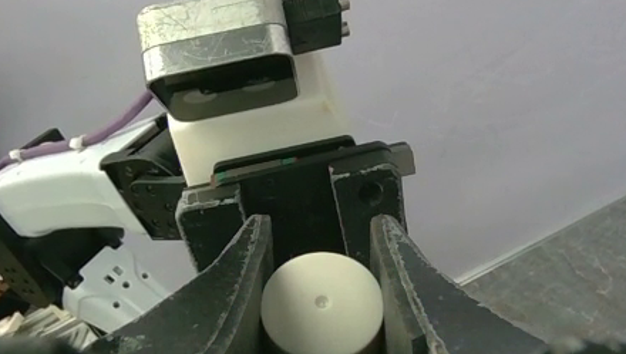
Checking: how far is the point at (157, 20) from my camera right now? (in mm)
171 mm

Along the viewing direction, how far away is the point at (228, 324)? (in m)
0.083 m

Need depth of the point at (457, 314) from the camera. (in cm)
8.6 cm

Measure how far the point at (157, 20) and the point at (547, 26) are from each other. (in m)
0.656 m

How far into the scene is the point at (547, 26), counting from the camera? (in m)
0.724 m

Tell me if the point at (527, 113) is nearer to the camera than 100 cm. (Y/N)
Y

